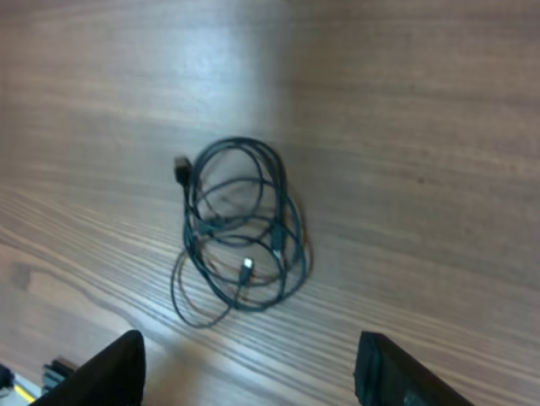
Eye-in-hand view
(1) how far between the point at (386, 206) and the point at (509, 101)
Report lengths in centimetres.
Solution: It's about 12.1 centimetres.
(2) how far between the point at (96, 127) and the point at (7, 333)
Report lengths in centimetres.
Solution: It's about 37.2 centimetres.
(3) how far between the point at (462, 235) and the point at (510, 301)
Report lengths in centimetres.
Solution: It's about 6.2 centimetres.
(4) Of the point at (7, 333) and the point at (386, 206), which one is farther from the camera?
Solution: The point at (7, 333), by depth.
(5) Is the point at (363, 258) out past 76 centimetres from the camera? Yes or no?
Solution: No
